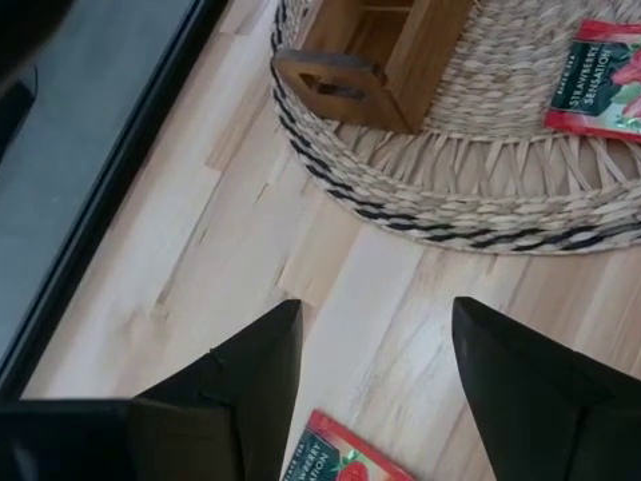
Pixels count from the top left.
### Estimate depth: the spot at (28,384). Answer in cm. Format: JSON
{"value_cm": 38.0}

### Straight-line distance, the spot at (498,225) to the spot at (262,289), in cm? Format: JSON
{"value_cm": 15.6}

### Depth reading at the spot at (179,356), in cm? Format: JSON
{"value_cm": 31.3}

